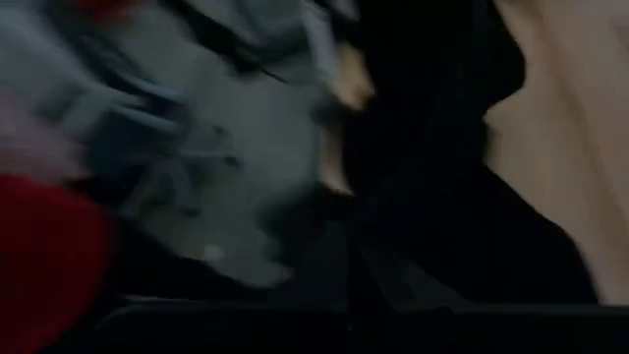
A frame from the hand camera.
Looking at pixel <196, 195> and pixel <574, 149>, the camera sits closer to pixel <574, 149>.
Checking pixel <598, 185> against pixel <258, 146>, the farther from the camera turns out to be pixel <258, 146>.
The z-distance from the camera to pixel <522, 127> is 39.9 cm.
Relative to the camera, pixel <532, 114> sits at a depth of 40.2 cm.
